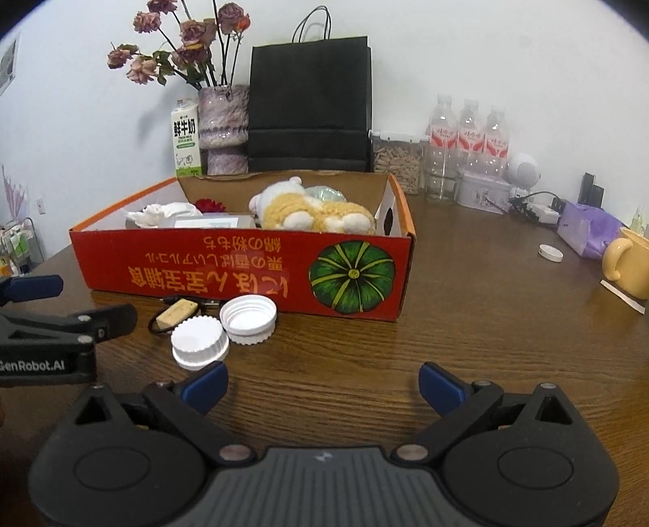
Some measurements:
(1) From the camera's point of view, is pixel (83, 264) or the bench at pixel (486, 345) farther away?
Solution: Pixel (83, 264).
(2) Depth of pixel (330, 229) from the viewer in millimetres?
Solution: ~260 mm.
(3) distance camera pixel (355, 174)
(in millimetres)
Solution: ~384 mm.
(4) Please estimate how far pixel (355, 174) lies from the bench at pixel (486, 345). (in millimetres)
Solution: ~280 mm.
